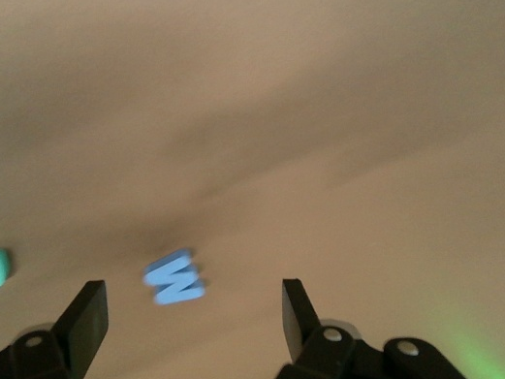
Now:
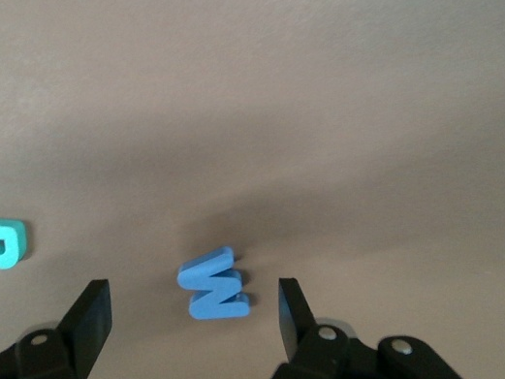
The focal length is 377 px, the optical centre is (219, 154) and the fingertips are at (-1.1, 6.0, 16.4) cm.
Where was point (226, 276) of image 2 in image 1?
[186, 271]
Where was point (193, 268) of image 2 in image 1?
[158, 269]
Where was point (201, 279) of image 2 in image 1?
[164, 276]
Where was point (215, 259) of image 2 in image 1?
[175, 260]
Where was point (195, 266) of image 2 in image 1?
[159, 267]
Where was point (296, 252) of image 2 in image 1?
[237, 245]
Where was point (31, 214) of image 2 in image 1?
[9, 243]
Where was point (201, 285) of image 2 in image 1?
[164, 280]
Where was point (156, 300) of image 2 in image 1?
[126, 295]
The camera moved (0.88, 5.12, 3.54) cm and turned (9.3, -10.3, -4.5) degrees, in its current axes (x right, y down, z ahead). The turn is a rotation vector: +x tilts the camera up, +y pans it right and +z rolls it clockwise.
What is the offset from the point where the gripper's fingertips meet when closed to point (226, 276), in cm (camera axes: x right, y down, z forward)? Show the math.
Match in image 1: (186, 271)
Lens distortion: small
With the camera's turn undone = (186, 271) rotated by (-9.3, 10.3, 4.5) degrees = (242, 342)
Parallax in y = 342 − 276 = 66 px
Pixels from centre = 342 − 154 = 188 px
Depth = (focal length × move down − pixels from centre × move ahead) ÷ parallax = (377 × 5.12 − 188 × 3.54) ÷ 66 = (1930.24 − 665.52) ÷ 66 = 1264.72 ÷ 66 = 19.2 cm
Right of the camera = (x − centre x) × depth ÷ focal length = (226 − 219) × 19.2 ÷ 377 = 0.4 cm
Down from the camera = (y − centre y) × depth ÷ focal length = (276 − 154) × 19.2 ÷ 377 = 6.2 cm
From the fingertips = (right, down, depth) − fingertips = (0.4, 6.2, 19.2) − (-1.1, 6.0, 16.4) = (1.5, 0.2, 2.8) cm
Would closing now pinch that exact spot? no
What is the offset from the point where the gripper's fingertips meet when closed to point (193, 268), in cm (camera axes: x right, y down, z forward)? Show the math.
Match in image 1: (158, 269)
Lens distortion: small
With the camera's turn undone = (158, 269) rotated by (-9.3, 10.3, 4.5) degrees = (213, 335)
Parallax in y = 335 − 268 = 67 px
Pixels from centre = 335 − 154 = 181 px
Depth = (focal length × move down − pixels from centre × move ahead) ÷ parallax = (377 × 5.12 − 181 × 3.54) ÷ 67 = (1930.24 − 640.74) ÷ 67 = 1289.5 ÷ 67 = 19.2 cm
Right of the camera = (x − centre x) × depth ÷ focal length = (193 − 219) × 19.2 ÷ 377 = -1.3 cm
Down from the camera = (y − centre y) × depth ÷ focal length = (268 − 154) × 19.2 ÷ 377 = 5.8 cm
From the fingertips = (right, down, depth) − fingertips = (-1.3, 5.8, 19.2) − (-1.1, 6.0, 16.4) = (-0.2, -0.2, 2.8) cm
Would closing now pinch that exact spot? no
